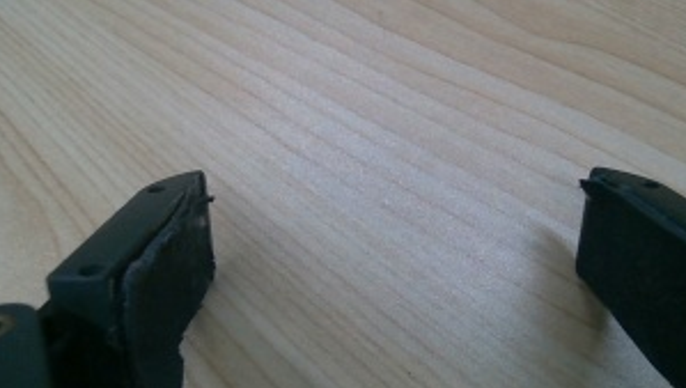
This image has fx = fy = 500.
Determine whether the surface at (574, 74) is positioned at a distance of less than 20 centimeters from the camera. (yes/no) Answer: Yes
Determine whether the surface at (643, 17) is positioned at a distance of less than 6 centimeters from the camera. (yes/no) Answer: No
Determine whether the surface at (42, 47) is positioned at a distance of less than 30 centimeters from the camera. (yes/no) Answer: Yes
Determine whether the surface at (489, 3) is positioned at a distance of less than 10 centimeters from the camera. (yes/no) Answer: No
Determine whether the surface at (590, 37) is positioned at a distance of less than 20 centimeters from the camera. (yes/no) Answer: Yes
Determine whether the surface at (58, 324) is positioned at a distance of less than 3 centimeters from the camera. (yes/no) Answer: No
